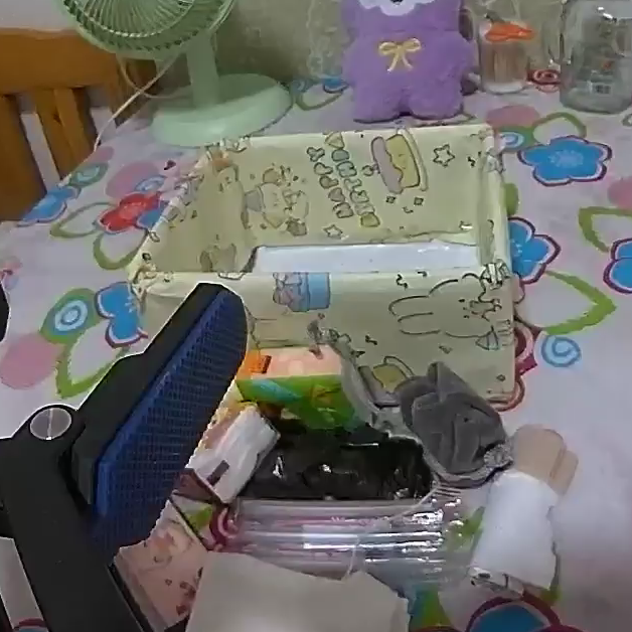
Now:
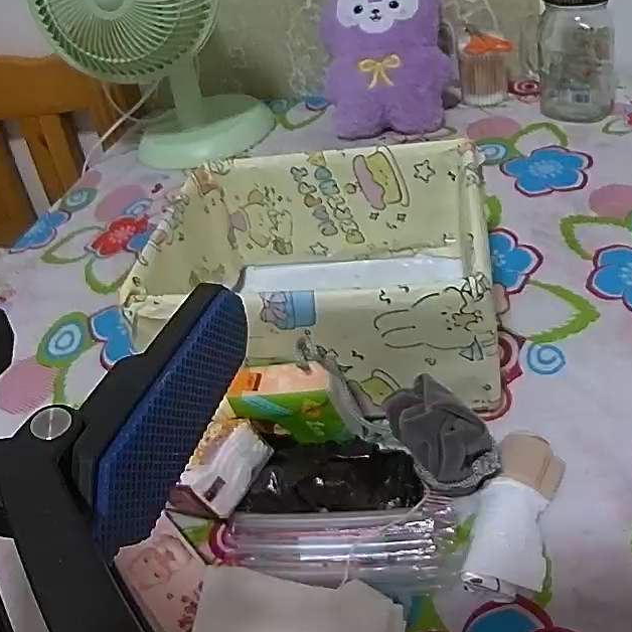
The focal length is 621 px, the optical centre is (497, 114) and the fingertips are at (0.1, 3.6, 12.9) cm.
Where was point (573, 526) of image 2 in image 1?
[584, 523]
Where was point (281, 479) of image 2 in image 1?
[287, 465]
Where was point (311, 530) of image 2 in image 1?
[316, 519]
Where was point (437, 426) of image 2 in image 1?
[451, 416]
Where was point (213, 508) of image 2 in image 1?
[216, 493]
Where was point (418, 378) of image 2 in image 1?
[431, 366]
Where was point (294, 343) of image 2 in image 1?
[306, 326]
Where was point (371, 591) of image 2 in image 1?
[376, 583]
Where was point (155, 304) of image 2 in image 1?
[165, 282]
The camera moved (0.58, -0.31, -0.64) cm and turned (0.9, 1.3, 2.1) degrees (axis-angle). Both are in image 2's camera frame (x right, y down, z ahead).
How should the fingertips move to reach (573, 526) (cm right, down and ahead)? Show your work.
In image 1: (584, 523)
Lens distortion: too large to triangulate
Depth by eye ≈ 24.5 cm
Right of the camera ≈ 3.6 cm
Down from the camera ≈ 19.5 cm
Offset = (right, down, depth) − fingertips = (3.6, 19.5, 24.5) − (0.1, 3.6, 12.9) = (3.5, 15.9, 11.6) cm
Between the fingers? no
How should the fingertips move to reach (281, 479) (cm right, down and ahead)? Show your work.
In image 1: (287, 465)
Lens distortion: too large to triangulate
Depth by eye ≈ 24.0 cm
Right of the camera ≈ -10.1 cm
Down from the camera ≈ 17.0 cm
Offset = (right, down, depth) − fingertips = (-10.1, 17.0, 24.0) − (0.1, 3.6, 12.9) = (-10.2, 13.4, 11.1) cm
Between the fingers? no
